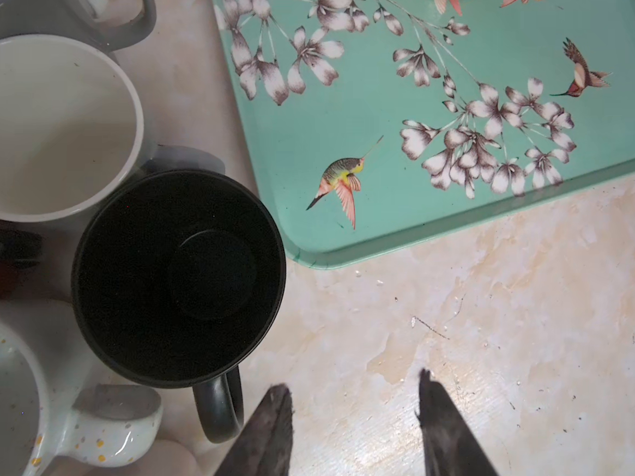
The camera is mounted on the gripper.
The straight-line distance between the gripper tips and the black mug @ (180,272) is 0.196 m.
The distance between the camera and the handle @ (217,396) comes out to 0.165 m.
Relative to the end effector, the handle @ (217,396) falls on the left.
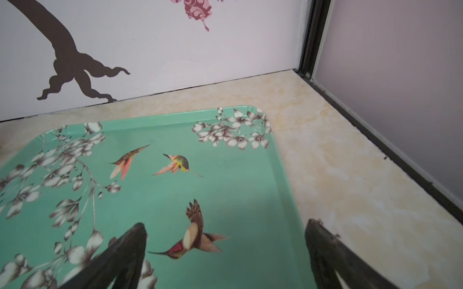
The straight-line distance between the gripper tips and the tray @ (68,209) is 0.251 m.
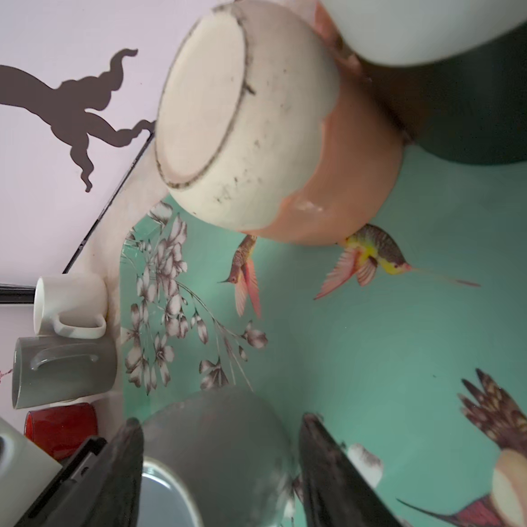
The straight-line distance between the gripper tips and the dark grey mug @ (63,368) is 0.358 m.
